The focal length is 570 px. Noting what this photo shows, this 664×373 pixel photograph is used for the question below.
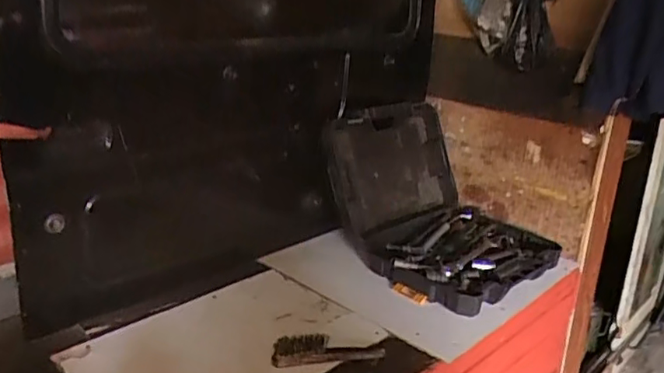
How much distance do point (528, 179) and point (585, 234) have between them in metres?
0.196

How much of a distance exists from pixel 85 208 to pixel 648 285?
6.731 ft

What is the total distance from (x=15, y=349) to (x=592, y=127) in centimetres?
131.5

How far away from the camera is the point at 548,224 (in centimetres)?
147.6

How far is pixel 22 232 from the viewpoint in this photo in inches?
39.84

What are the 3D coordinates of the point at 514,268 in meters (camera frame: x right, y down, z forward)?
(0.423, 0.190, 1.327)

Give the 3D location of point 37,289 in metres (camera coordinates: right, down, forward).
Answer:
(-0.540, 0.189, 1.050)

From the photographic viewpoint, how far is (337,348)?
105.6 centimetres

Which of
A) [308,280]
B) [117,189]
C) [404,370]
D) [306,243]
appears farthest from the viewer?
[306,243]

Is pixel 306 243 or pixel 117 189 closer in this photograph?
pixel 117 189

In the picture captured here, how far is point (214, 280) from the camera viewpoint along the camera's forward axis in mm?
1461

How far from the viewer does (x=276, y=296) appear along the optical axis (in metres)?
1.260

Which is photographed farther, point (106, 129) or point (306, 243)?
point (306, 243)

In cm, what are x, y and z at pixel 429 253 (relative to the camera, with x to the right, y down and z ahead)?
(23.6, 16.3, 138.3)

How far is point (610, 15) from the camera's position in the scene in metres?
1.207

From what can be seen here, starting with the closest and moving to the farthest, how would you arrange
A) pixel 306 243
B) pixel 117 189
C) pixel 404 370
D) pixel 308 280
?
pixel 404 370
pixel 117 189
pixel 308 280
pixel 306 243

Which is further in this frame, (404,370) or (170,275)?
(170,275)

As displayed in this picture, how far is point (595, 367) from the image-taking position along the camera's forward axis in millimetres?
1973

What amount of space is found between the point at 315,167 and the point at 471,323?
50.2 centimetres

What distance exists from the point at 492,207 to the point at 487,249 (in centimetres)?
24.6

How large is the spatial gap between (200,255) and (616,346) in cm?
155.4

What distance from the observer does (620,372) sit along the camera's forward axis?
2039mm

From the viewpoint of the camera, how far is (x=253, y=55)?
1.192 m
